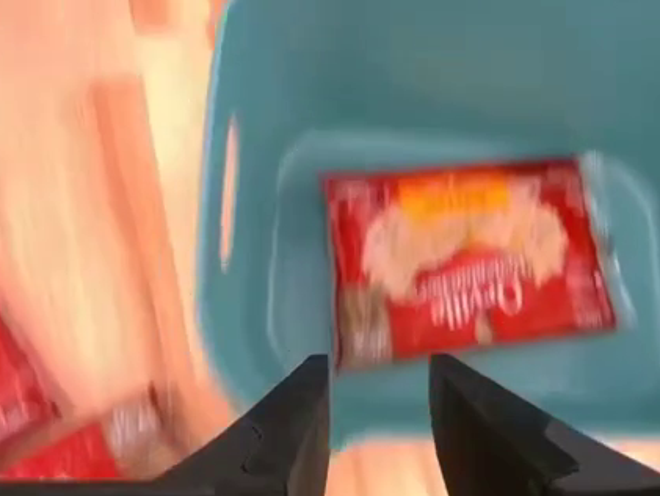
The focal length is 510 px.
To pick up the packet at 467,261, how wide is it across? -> Roughly 10.1cm.
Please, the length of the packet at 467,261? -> About 14.9cm, I think.
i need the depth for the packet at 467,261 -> I'd estimate 27.6cm.
